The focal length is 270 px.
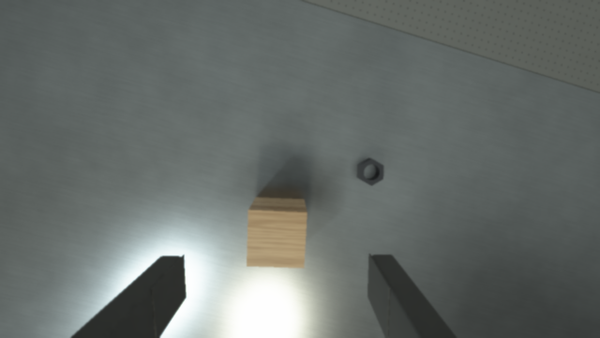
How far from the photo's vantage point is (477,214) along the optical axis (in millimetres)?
237

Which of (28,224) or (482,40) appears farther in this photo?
(482,40)

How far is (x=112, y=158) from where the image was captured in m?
0.221

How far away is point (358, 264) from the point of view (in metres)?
0.238

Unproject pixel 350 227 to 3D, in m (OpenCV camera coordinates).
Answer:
(0.043, 0.050, 0.234)

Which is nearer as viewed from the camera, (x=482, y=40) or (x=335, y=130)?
(x=335, y=130)

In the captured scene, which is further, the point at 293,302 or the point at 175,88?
the point at 293,302

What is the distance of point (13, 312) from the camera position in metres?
0.232

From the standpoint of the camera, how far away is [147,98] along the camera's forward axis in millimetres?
216

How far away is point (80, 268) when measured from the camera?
230mm

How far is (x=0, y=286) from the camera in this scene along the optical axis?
0.229m

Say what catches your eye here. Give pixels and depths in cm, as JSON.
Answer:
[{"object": "nut", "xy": [377, 175], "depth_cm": 22.4}, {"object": "block", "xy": [277, 233], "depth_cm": 19.0}]

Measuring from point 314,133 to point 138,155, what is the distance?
14.4 cm

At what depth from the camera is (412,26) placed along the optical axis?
2.873 ft

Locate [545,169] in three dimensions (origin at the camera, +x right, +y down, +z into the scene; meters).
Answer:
(0.210, 0.000, 0.234)

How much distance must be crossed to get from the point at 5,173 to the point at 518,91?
1.385ft

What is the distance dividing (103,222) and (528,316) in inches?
15.04

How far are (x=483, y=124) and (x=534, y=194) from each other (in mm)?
78
